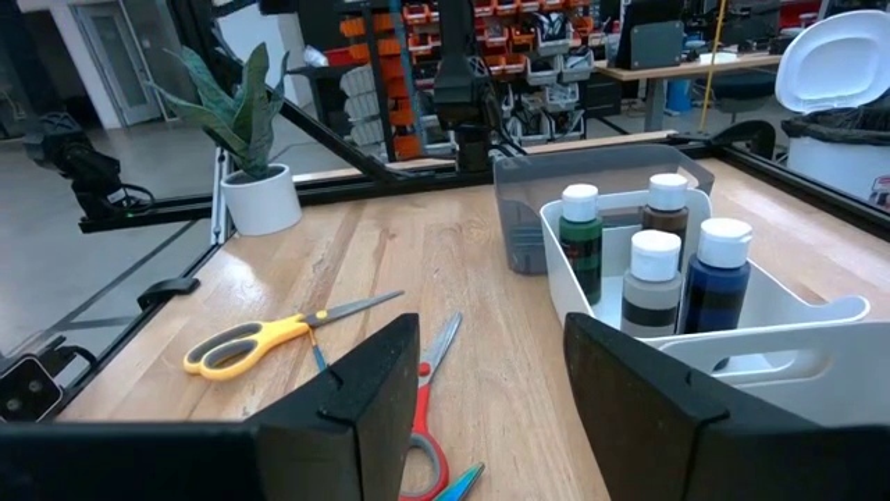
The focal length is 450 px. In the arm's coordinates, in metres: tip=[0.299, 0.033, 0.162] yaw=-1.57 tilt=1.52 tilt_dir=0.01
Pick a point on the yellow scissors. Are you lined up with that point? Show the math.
Yellow scissors: at (220, 359)
Spot straight below the gripper: below the image
Gap right in the image ≈ -0.218 m
Gap up in the image ≈ 0.211 m
Image right, in the arm's axes = (cos(yaw), sin(yaw)) = (cos(-1.57), sin(-1.57)) = (0.001, -1.000)
Image up, in the arm's axes = (-sin(yaw), cos(yaw)) = (1.000, 0.001)
Move = gap right · image right + gap up · image up = -0.218 · (0.001, -1.000) + 0.211 · (1.000, 0.001) = (0.211, 0.218) m
New position = tip + move = (0.299, 0.033) + (0.211, 0.218) = (0.510, 0.251) m
Length of the move = √(0.211² + 0.218²) = 0.303 m
Lined up (within 0.02 m)? 0.303 ≥ 0.02, so no
